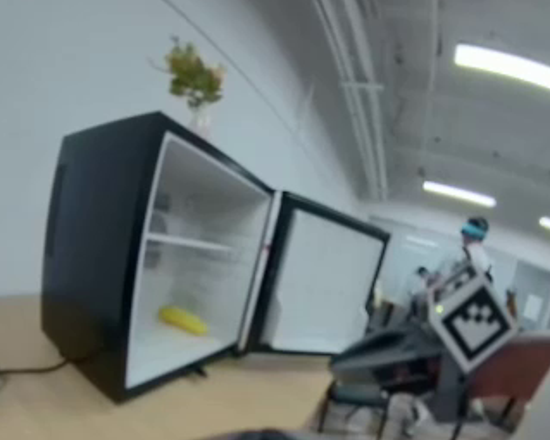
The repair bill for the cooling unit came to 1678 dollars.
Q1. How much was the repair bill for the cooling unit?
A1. The repair bill was 1678 dollars.

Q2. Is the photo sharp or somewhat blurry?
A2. The photo is somewhat blurry, with soft details throughout.

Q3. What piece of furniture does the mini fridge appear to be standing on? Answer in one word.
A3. Table

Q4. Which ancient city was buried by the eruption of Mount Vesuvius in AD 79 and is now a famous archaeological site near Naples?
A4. Pompeii

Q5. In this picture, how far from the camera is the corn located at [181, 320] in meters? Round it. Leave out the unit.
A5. 0.62

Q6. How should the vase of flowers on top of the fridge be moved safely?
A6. Grip the vase gently around its body and keep it upright so it doesn't tip over.

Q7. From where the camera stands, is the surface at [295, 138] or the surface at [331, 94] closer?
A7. surface at [295, 138]

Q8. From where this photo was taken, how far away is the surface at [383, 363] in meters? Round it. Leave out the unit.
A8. 0.22

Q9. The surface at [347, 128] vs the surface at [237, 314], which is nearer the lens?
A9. surface at [237, 314]

